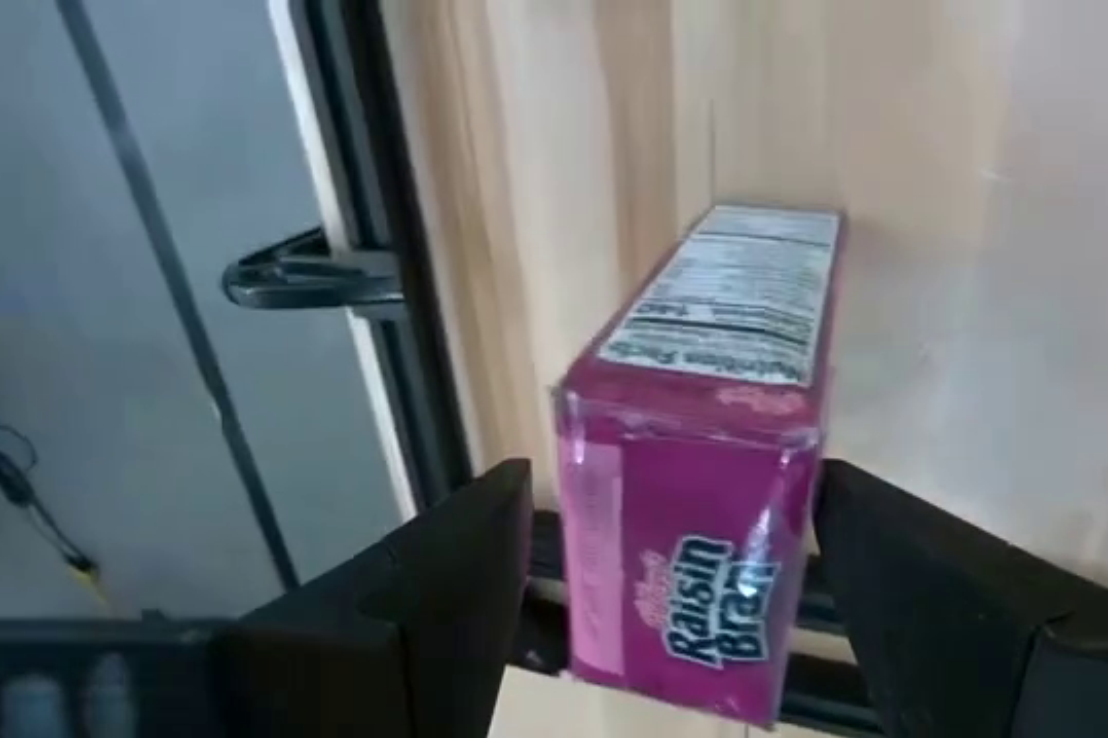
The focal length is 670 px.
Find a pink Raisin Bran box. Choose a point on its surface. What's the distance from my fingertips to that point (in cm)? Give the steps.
Where the fingertips would meet: pixel (682, 491), depth: about 11.0 cm
Pink Raisin Bran box: pixel (704, 484), depth: about 9.0 cm
Ahead = object depth - fingertip depth = 9.0 - 11.0 = -2.0 cm
Right of the fingertips: about 0.1 cm
Down from the fingertips: about -0.4 cm
Total distance = sqrt(ahead^2 + right^2 + down^2) = sqrt((-2.0)^2 + 0.1^2 + (-0.4)^2) = 2.0 cm
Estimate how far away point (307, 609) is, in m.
0.058
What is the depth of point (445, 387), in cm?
24.2
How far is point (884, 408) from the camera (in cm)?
20.4
